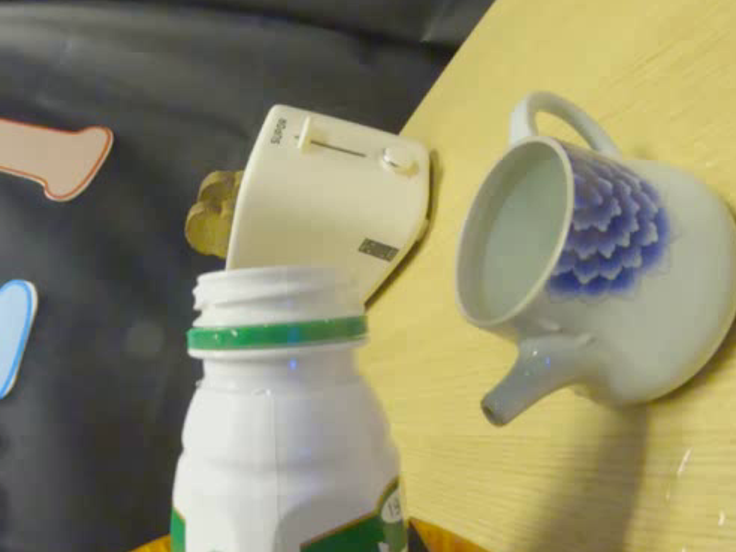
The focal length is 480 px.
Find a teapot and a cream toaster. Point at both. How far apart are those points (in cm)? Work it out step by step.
Teapot: pixel (602, 264), depth ≈ 9.6 cm
Cream toaster: pixel (325, 196), depth ≈ 38.2 cm
Gap in the image plane ≈ 11.3 cm
Depth gap = 38.2 - 9.6 = 28.6 cm
Total distance = √(gap in the image plane² + depth gap²) = √(11.3² + 28.6²) = 30.8 cm
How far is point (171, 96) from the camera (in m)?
0.654
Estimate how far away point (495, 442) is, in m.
0.230
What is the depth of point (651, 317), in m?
0.099
